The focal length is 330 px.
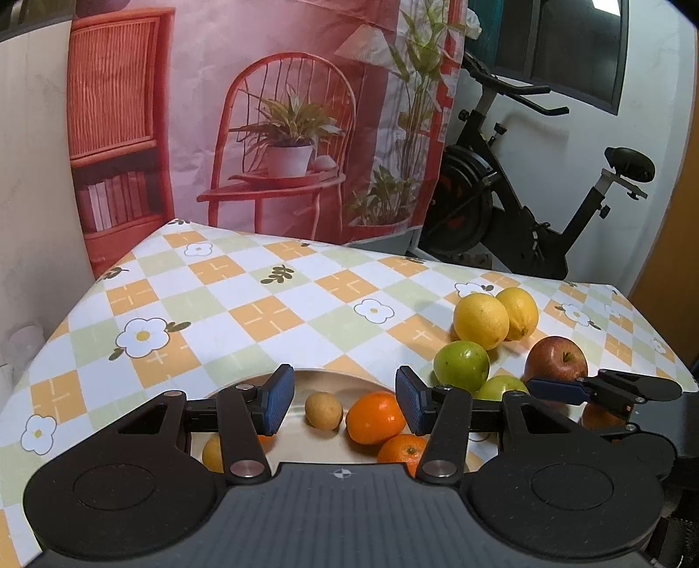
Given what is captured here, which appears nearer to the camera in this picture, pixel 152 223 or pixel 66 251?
pixel 152 223

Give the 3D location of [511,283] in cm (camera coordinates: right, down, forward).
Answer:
(26.0, -1.8, 46.5)

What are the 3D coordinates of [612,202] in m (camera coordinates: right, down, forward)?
(1.169, -0.406, 1.031)

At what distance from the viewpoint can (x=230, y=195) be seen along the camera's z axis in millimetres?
739

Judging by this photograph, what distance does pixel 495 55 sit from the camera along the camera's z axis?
4.366 feet

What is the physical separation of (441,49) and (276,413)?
1.283 meters

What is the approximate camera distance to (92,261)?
0.561 m

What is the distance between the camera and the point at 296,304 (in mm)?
346

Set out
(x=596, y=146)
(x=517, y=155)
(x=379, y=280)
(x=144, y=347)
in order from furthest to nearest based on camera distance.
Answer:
(x=517, y=155) > (x=596, y=146) > (x=379, y=280) > (x=144, y=347)

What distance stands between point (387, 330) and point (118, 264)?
353mm

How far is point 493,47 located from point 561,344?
1904mm

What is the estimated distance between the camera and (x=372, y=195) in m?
1.086

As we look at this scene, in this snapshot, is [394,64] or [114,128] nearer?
[114,128]

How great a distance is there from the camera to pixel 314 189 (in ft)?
2.966

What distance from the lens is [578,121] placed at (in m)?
1.024

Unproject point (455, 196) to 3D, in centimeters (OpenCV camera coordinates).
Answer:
(47.9, -42.5, 132.4)

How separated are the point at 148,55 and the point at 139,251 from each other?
0.408 metres

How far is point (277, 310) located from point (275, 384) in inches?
8.57

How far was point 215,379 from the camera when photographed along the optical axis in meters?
0.247

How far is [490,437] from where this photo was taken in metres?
0.231

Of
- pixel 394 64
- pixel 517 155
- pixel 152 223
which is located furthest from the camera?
pixel 517 155

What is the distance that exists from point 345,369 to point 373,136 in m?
0.884

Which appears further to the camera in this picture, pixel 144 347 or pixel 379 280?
pixel 379 280
